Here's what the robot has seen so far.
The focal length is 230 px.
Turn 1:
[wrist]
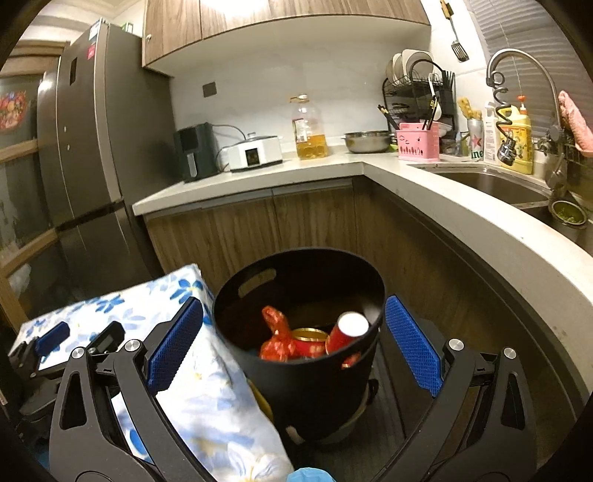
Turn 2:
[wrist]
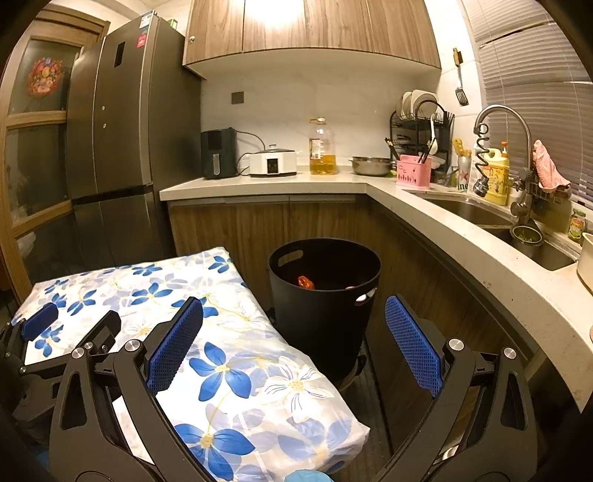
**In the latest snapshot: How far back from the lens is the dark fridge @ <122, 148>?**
29.9in

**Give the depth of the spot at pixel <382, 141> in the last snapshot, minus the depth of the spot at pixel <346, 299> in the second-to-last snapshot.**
39.6in

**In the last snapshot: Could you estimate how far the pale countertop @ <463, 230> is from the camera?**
13.2in

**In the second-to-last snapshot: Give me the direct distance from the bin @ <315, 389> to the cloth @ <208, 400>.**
5.3in

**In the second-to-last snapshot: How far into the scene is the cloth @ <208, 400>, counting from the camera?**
8.3in

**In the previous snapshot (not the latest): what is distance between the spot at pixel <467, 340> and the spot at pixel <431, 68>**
45.1in

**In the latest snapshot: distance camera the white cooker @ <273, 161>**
44.8in

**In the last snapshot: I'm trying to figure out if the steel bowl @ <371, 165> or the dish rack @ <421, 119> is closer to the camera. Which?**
the dish rack

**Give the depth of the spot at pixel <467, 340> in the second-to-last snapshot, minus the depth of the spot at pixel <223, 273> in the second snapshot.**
-12.1in

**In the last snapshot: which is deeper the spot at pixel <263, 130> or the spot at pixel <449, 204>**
the spot at pixel <263, 130>

